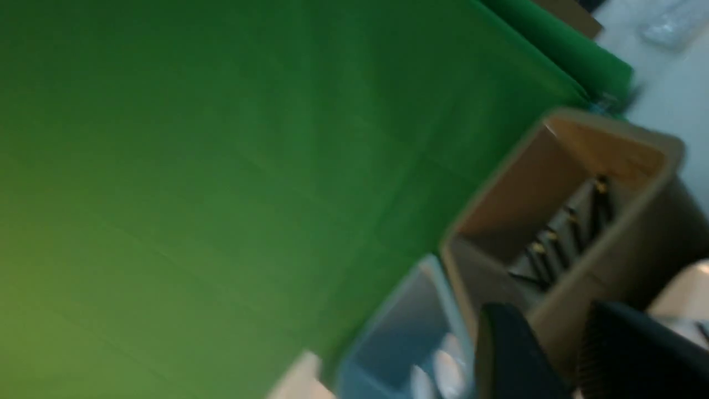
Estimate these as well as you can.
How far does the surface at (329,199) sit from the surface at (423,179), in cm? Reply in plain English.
The distance from the surface at (423,179) to the surface at (329,199) is 12.7 cm.
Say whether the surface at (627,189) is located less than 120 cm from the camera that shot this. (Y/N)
Y
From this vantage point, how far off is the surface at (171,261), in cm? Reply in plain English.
Seen from the camera, the surface at (171,261) lies at a depth of 69.9 cm.
